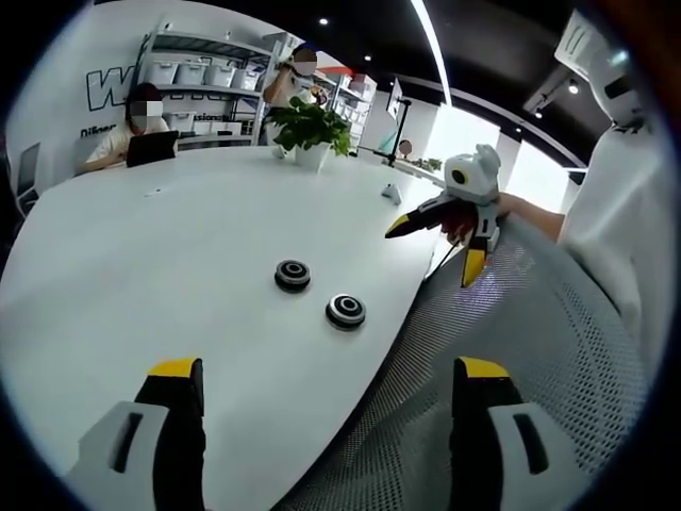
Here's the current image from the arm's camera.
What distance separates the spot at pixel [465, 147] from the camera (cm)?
About 438.5 centimeters.

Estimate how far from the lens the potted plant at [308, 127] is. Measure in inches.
About 30.7 inches.

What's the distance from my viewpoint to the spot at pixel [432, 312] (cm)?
About 28.3 centimeters.

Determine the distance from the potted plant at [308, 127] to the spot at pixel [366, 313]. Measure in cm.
About 79.4 centimeters.

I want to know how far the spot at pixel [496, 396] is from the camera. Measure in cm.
About 5.9 centimeters.

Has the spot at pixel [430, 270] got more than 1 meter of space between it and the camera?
No.

